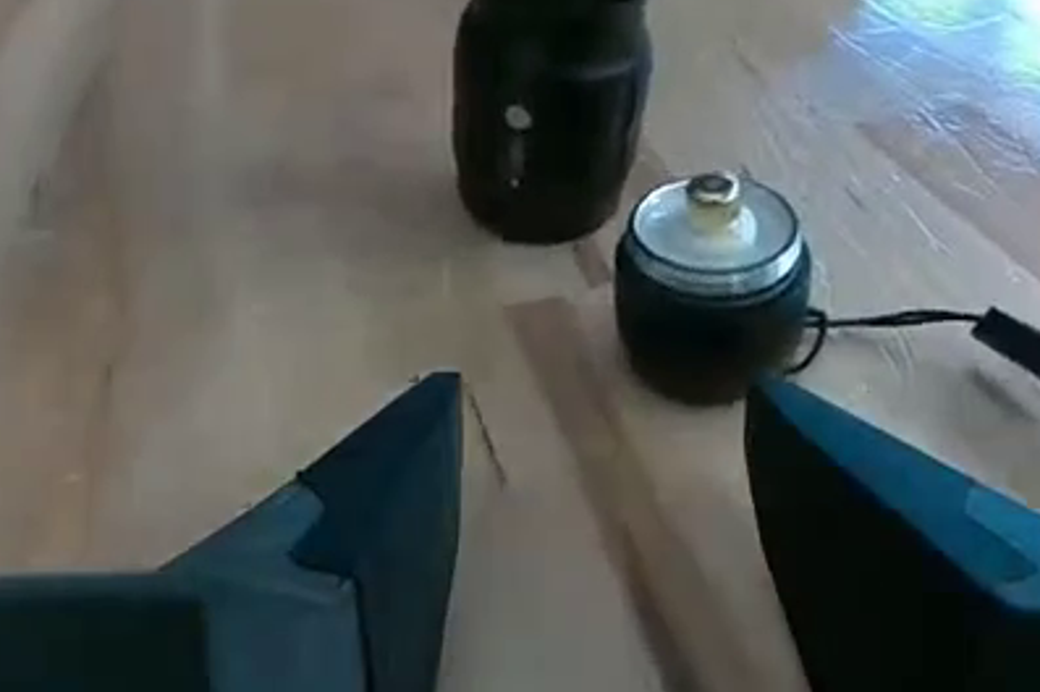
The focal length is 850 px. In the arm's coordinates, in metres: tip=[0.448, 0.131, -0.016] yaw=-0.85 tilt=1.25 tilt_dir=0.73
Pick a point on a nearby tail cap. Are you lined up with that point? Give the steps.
Nearby tail cap: pixel (713, 287)
Spot straight below the gripper: (625, 467)
Error right in the image: about 0.012 m
Error up in the image: about 0.016 m
Image right, in the arm's axes = (cos(yaw), sin(yaw)) = (cos(-0.85), sin(-0.85)) = (0.660, -0.751)
Image up, in the arm's axes = (-sin(yaw), cos(yaw)) = (0.751, 0.660)
Move = error right * image right + error up * image up = 0.012 * (0.660, -0.751) + 0.016 * (0.751, 0.660) = (0.020, 0.002) m
Target = tip + move = (0.448, 0.131) + (0.020, 0.002) = (0.468, 0.133) m
Length of the move = sqrt(0.020^2 + 0.002^2) = 0.02010 m
Lined up (within 0.02 m)? 0.02010 >= 0.02, so no
